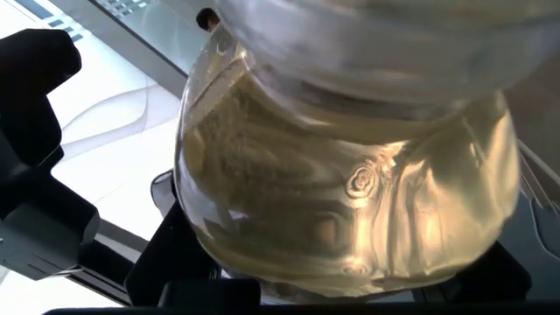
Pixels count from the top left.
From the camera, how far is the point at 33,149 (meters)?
0.167 m

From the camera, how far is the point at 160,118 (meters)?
1.002 m

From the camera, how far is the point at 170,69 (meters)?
1.068 m

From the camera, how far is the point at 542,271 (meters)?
0.948 m

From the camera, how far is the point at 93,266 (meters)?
0.212 m

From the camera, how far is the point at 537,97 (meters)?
0.584 m

